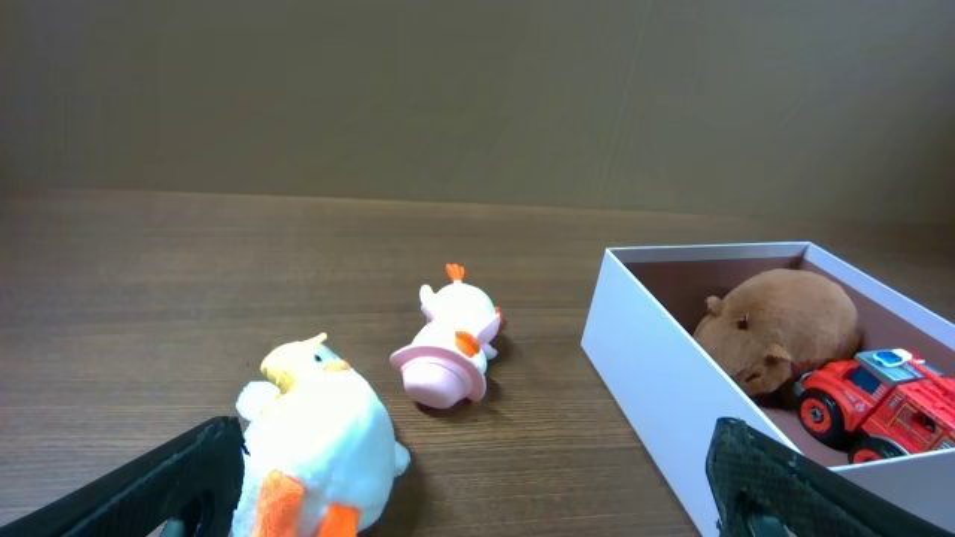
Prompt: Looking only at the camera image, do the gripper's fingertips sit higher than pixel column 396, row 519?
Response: yes

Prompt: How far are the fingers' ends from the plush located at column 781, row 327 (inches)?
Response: 11.8 inches

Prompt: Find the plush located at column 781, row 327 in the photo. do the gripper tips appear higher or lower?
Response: lower

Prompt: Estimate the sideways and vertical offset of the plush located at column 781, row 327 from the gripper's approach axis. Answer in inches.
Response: right 7.9 inches, down 4.0 inches

